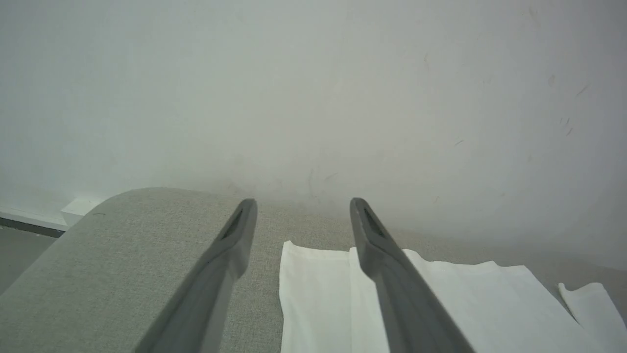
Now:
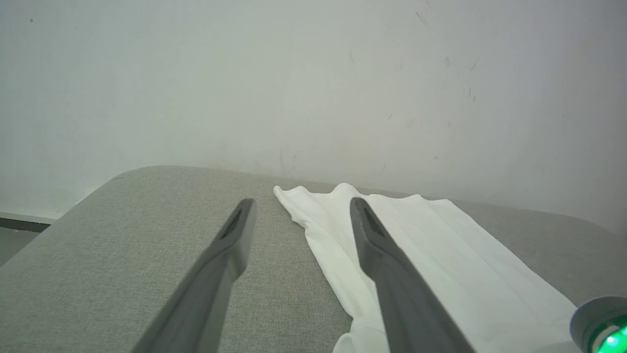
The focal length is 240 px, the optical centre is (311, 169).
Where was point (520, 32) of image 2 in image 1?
out of view
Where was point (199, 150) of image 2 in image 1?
[210, 162]
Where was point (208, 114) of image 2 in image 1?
[223, 122]
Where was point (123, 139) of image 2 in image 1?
[118, 143]
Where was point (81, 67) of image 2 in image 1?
[61, 52]
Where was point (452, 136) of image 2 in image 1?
[529, 173]
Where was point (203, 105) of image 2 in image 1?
[217, 110]
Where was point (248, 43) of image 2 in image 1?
[283, 33]
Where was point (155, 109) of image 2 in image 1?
[156, 110]
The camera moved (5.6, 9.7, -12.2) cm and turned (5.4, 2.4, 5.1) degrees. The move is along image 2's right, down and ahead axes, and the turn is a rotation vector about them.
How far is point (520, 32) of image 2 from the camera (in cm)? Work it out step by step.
Match in image 1: out of view, so can't triangulate
Estimated depth ~ 48.4 cm
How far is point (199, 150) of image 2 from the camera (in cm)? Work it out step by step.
Match in image 1: (210, 162)
Lens distortion: small
With the camera's turn undone = (210, 162) rotated by (-5.4, -2.4, -5.1) degrees = (198, 194)
Shift in y = 194 - 150 = 44 px
Pixels from centre = 194 - 169 = 25 px
Depth = (focal length * move down - pixels from centre * move ahead) / shift = (240 * 9.7 - 25 * (-12.2)) / 44 = (2328 - (-305)) / 44 = 2633 / 44 = 59.8 cm
